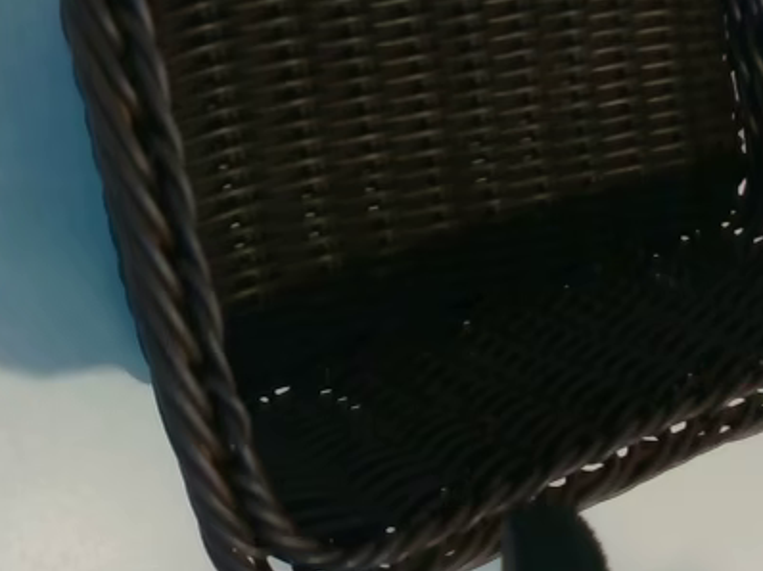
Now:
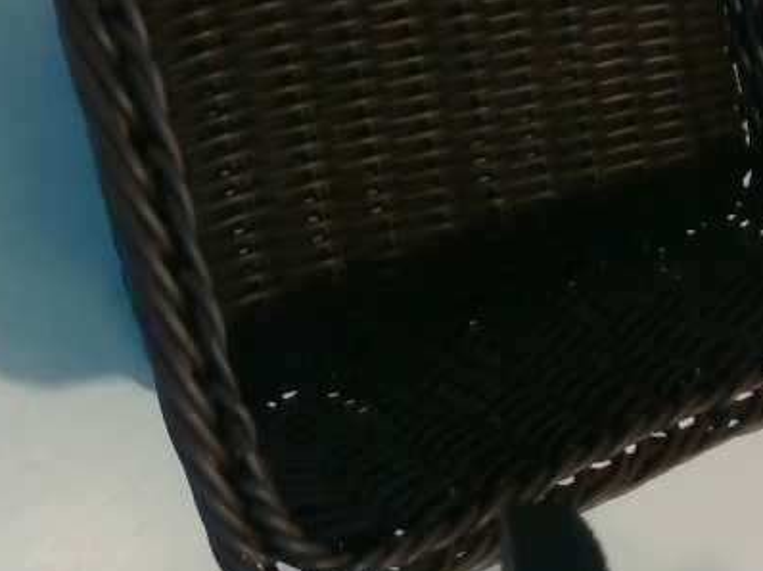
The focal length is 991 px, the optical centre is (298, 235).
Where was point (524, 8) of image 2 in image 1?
[525, 10]
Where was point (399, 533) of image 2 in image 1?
[390, 530]
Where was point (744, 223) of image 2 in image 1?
[738, 231]
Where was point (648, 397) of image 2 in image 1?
[641, 401]
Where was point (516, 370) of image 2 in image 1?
[509, 371]
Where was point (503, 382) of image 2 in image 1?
[496, 382]
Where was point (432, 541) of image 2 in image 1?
[423, 539]
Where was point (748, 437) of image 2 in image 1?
[739, 443]
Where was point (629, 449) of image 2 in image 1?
[621, 452]
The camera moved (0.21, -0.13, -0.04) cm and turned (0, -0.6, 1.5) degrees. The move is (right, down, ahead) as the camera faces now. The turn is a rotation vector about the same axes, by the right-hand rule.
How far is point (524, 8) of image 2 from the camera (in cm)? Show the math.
In image 1: (525, 10)
Lens distortion: small
Without the rotation = (525, 10) rotated by (0, 0.6, -1.5) degrees = (530, 3)
Shift in x = 530 − 524 = 6 px, too small to triangulate
Depth ≈ 33.4 cm
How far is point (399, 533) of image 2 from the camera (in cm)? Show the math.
In image 1: (390, 530)
Lens distortion: small
Without the rotation = (390, 530) rotated by (0, 0.6, -1.5) degrees = (408, 528)
Shift in x = 408 − 399 = 9 px, too small to triangulate
Depth ≈ 23.0 cm
